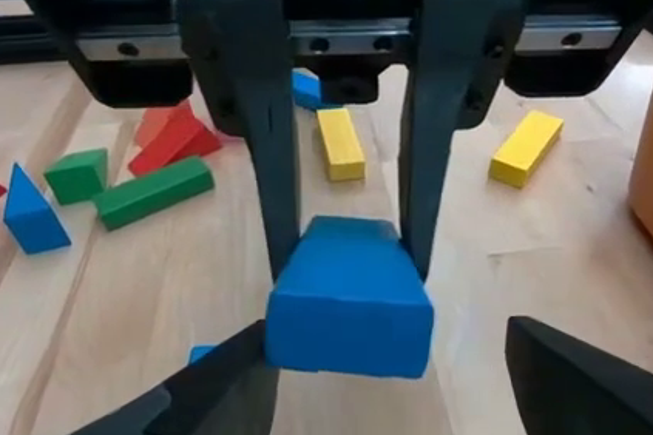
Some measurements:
Leave the rightmost of the two items and take the other. Which one gets taken, the green block at column 155, row 192 or the blue block at column 348, row 303?
the green block
If the robot kept only the right half of the image, would the yellow block at column 519, row 155 still be visible?
yes
With the gripper at the image centre, which of its sides is less likely to bump the green block at column 155, row 192, left or right?
right
Tap the blue block at column 348, row 303 on its right side, camera view. Does the blue block at column 348, row 303 end up closer or farther, relative to the yellow block at column 519, row 155?
farther
